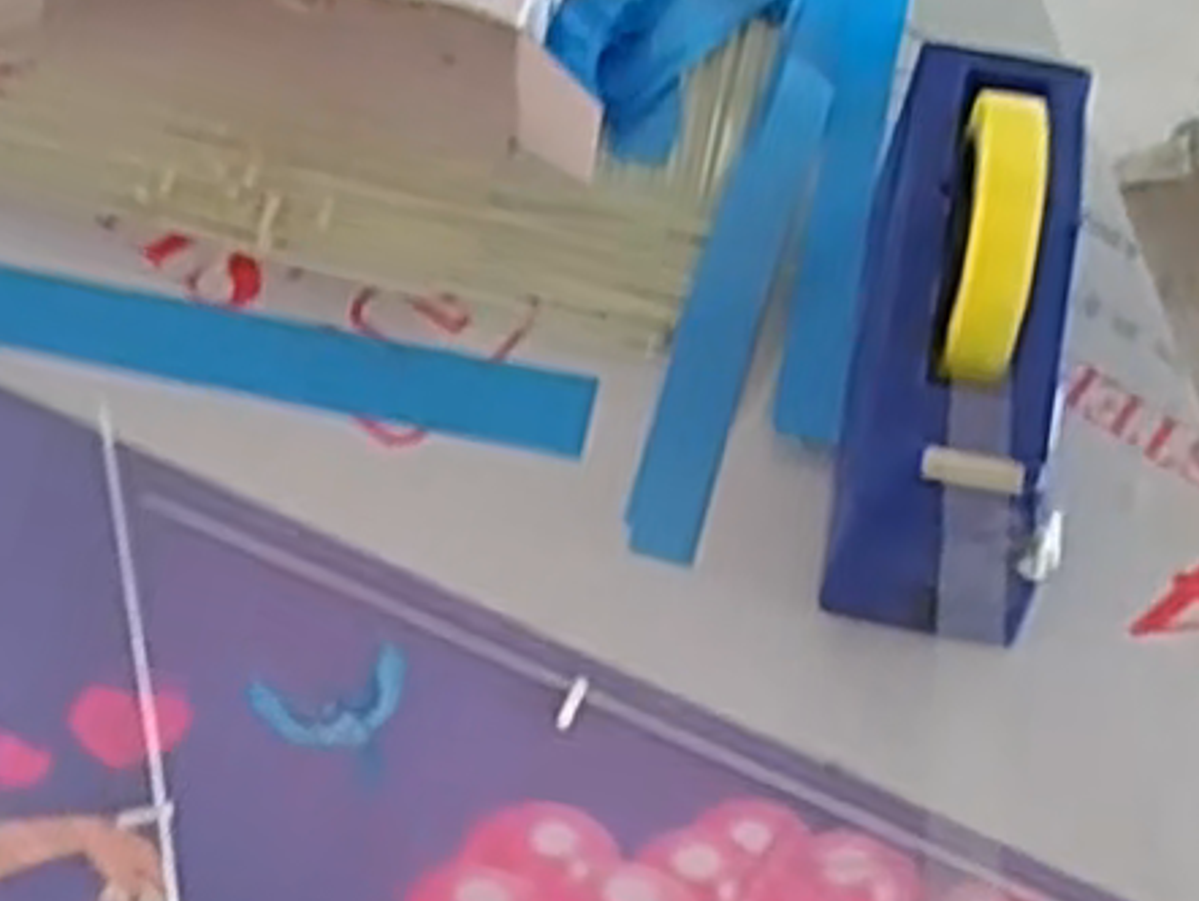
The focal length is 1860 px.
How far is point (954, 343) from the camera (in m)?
0.63
